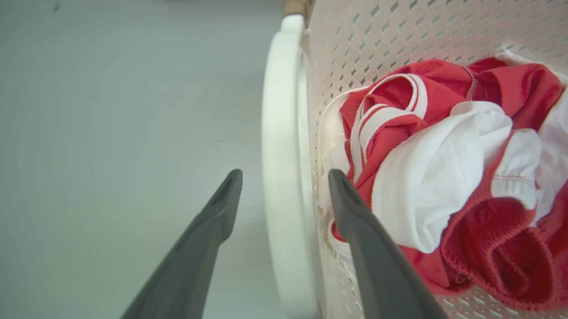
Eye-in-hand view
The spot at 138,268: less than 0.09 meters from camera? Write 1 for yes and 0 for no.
0
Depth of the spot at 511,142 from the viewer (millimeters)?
132 millimeters from the camera.
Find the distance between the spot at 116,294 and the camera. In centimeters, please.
The depth is 20.3 centimeters.
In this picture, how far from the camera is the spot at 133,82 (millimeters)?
218 millimeters, roughly.
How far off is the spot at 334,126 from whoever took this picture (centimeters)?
Roughly 18.3 centimeters.
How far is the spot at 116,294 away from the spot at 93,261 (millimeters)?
Just about 40 millimeters.
